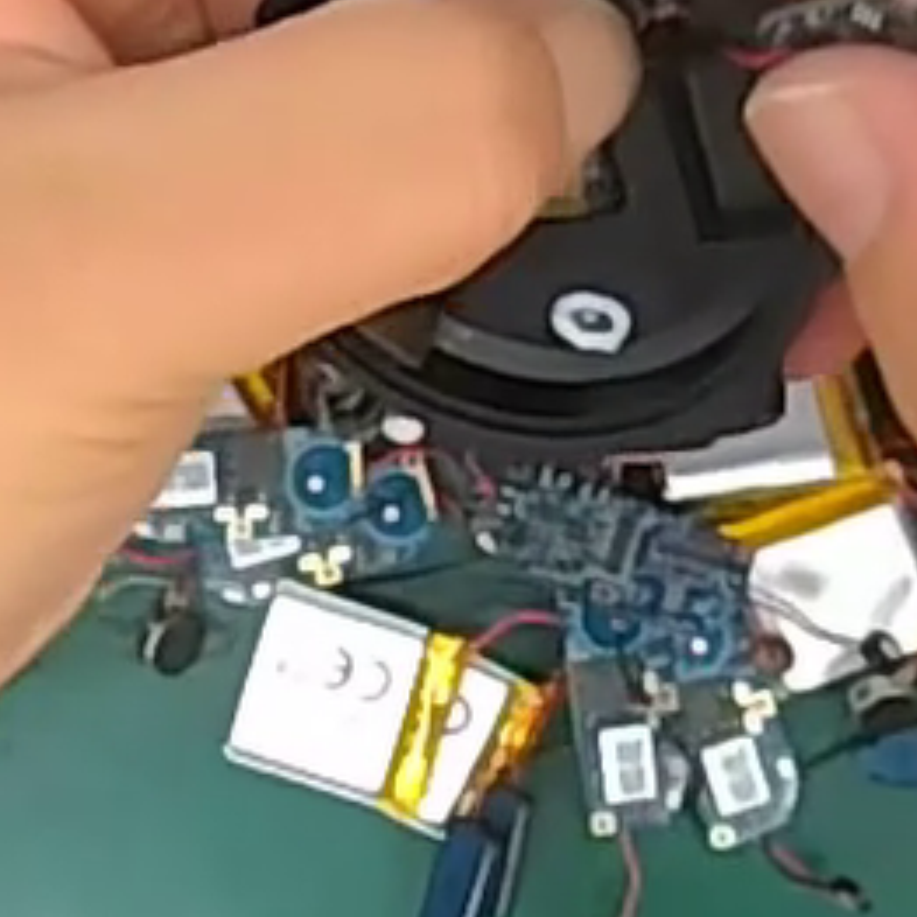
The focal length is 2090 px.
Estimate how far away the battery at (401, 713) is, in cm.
23.6
